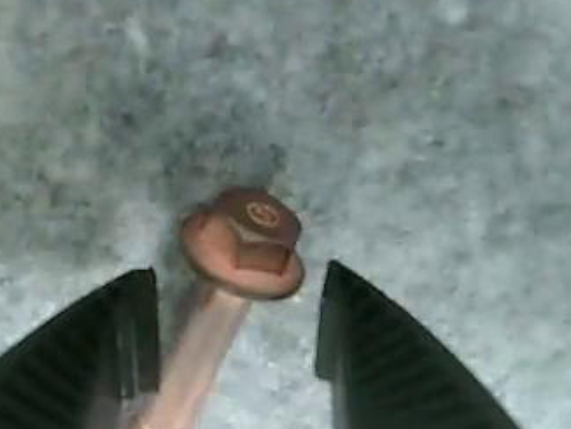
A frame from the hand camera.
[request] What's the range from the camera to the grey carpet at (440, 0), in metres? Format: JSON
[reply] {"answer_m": 0.123}
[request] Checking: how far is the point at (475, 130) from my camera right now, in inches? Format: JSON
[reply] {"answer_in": 5.4}
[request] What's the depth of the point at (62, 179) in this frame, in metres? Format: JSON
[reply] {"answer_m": 0.124}
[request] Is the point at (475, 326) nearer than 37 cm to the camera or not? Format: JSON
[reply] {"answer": true}
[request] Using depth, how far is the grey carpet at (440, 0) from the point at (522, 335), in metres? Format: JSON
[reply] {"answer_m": 0.072}
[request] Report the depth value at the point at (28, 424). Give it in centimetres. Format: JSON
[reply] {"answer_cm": 9.3}
